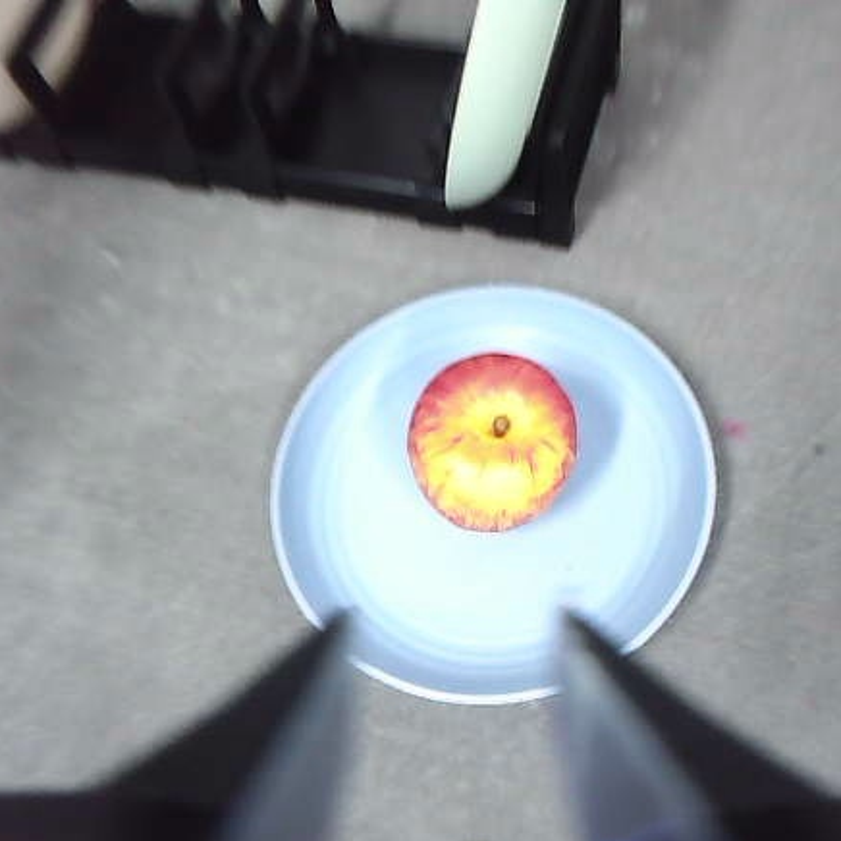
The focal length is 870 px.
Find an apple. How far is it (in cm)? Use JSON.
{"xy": [494, 433], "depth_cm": 35.2}
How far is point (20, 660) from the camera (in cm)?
41.4
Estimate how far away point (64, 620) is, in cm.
41.9
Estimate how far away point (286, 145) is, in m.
0.492
